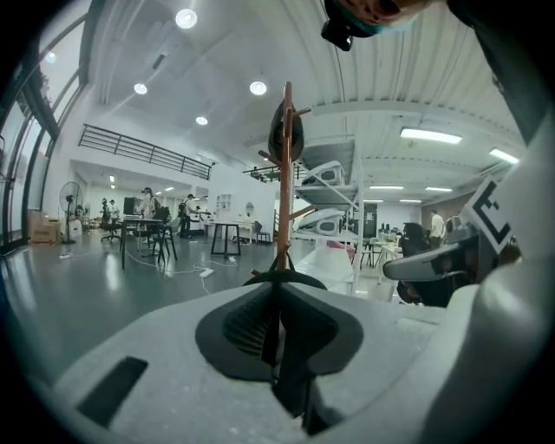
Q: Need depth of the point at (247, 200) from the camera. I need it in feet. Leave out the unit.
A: 16.8
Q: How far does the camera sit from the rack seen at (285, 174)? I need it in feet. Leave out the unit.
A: 1.3
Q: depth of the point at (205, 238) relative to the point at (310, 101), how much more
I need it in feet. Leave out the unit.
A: 9.6
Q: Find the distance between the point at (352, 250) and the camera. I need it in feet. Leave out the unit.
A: 9.2
